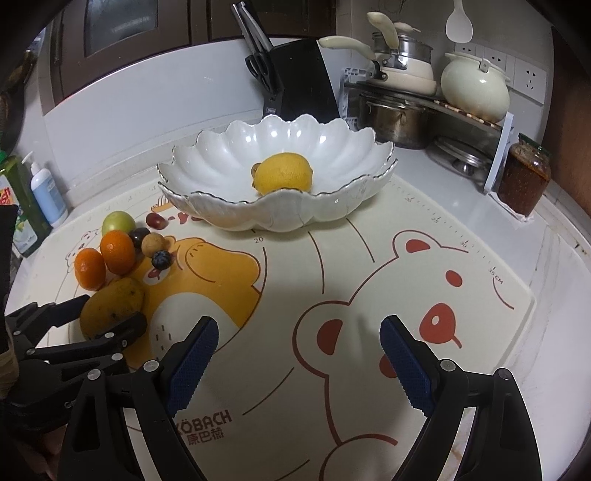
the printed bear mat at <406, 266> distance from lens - 19.8 cm
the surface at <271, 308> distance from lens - 17.2 cm
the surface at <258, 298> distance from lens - 17.9 cm
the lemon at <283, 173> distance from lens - 21.8 cm
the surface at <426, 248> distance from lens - 21.6 cm
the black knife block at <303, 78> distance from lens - 34.1 cm
